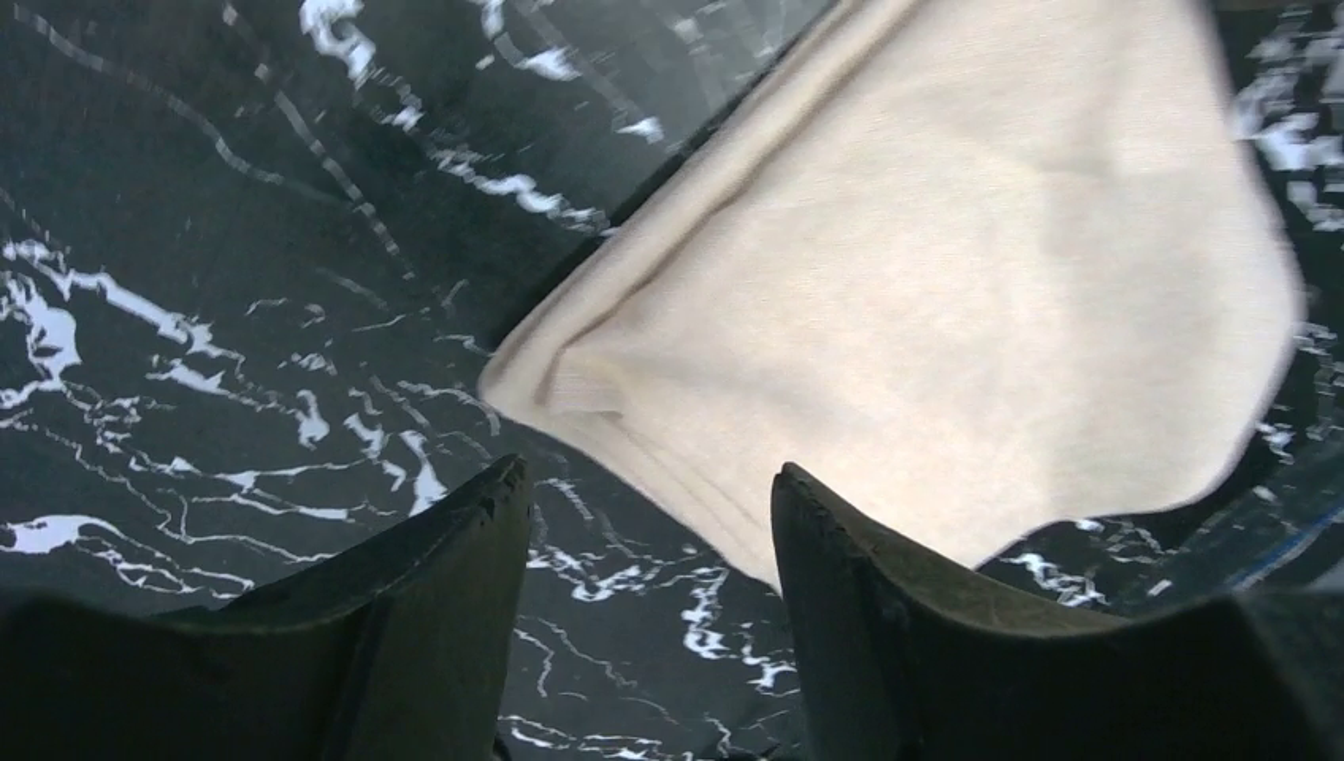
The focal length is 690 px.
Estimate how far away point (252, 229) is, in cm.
20.6
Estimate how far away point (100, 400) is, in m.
0.222
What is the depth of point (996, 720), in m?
0.054
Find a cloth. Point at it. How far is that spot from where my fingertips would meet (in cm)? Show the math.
Where the fingertips would meet: pixel (648, 468), depth ≈ 14.9 cm
Cloth: pixel (945, 294), depth ≈ 26.5 cm
Ahead = object depth − fingertip depth = 26.5 − 14.9 = 11.6 cm
Right of the fingertips ≈ 11.3 cm
Down from the fingertips ≈ -5.4 cm
Total distance = √(ahead² + right² + down²) = √(11.6² + 11.3² + (-5.4)²) = 17.1 cm
